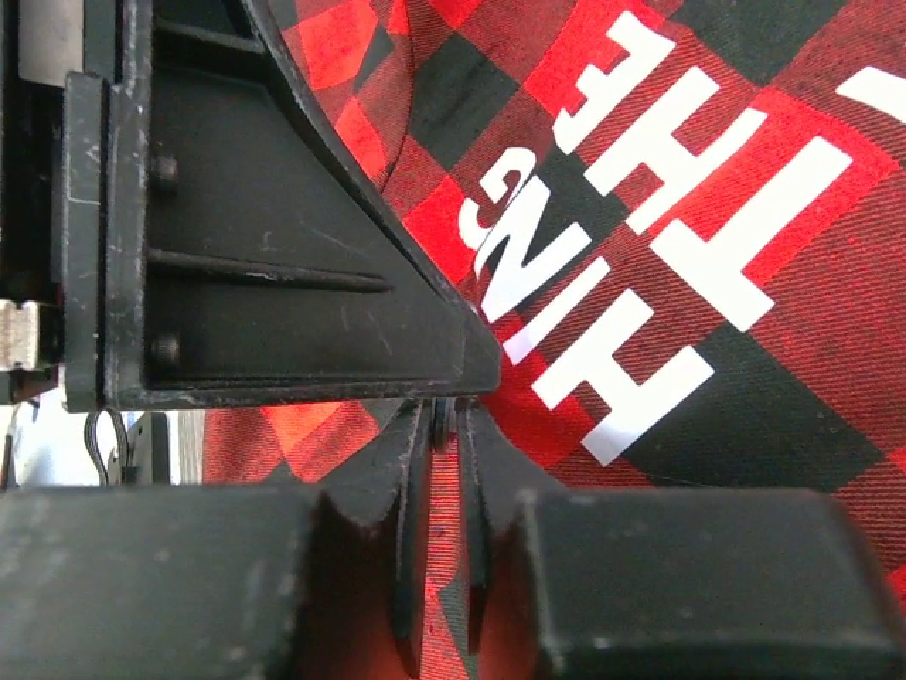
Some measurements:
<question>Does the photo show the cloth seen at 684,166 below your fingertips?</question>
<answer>No</answer>
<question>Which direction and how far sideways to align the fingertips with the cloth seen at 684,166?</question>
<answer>57 mm to the right</answer>
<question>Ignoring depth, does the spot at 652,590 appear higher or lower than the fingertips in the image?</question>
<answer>Lower</answer>
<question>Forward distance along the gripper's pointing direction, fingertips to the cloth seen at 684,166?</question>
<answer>About 34 mm</answer>
